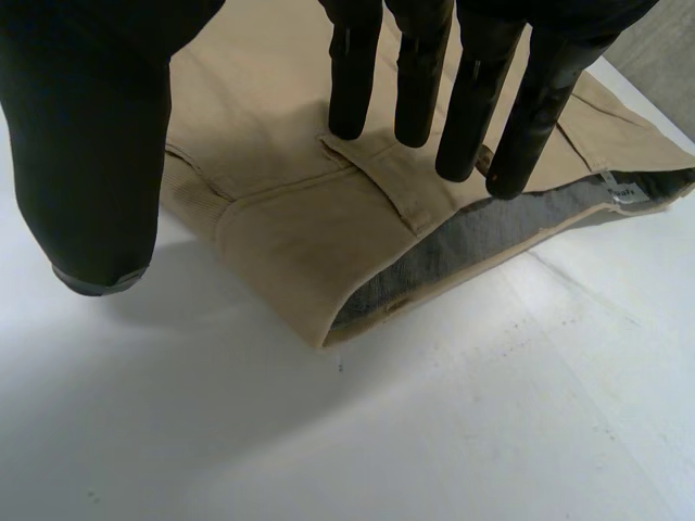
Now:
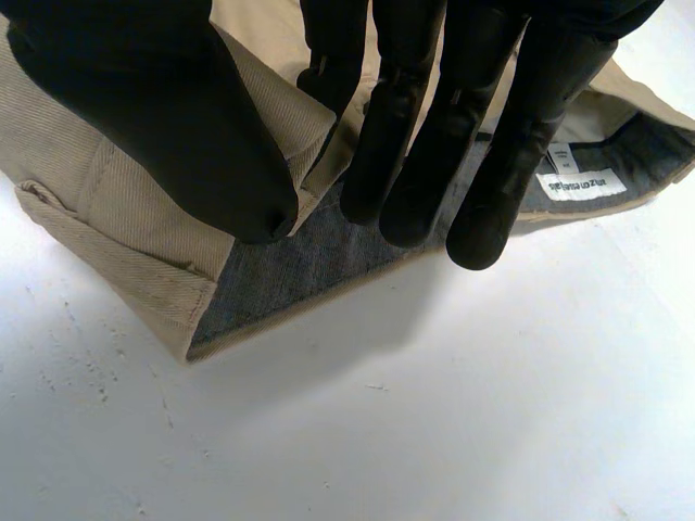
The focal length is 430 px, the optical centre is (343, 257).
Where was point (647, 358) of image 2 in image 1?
out of view
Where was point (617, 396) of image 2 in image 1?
out of view
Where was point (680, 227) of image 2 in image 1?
out of view
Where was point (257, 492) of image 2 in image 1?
out of view
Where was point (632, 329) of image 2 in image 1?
out of view
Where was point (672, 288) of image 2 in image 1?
out of view
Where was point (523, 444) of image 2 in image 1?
out of view
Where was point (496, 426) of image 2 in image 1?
out of view
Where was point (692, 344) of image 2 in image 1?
out of view
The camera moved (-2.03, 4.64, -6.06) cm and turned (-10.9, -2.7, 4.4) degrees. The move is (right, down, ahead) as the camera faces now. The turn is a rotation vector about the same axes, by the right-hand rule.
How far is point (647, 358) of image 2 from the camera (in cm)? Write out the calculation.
Same point in image 1: out of view, so can't triangulate
Depth by eye ≈ 20.1 cm
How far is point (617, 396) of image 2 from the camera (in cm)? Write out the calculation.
Same point in image 1: out of view, so can't triangulate
Depth by eye ≈ 18.4 cm
